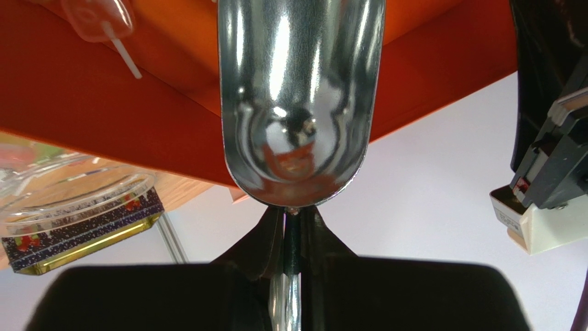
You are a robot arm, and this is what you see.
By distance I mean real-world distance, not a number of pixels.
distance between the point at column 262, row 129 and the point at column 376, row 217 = 579 mm
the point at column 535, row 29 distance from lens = 141 mm
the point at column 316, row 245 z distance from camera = 81 mm
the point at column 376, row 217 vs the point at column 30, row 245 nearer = the point at column 30, row 245
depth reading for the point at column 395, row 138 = 597 mm
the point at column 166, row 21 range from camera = 149 mm
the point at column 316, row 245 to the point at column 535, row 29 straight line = 154 mm
